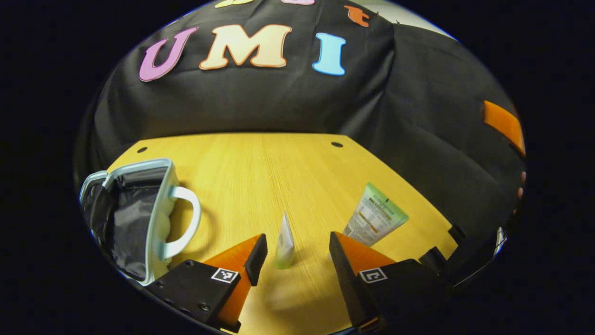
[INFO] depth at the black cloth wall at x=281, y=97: 552 millimetres
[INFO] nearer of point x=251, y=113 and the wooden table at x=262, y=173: The wooden table at x=262, y=173
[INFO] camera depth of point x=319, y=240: 225 millimetres
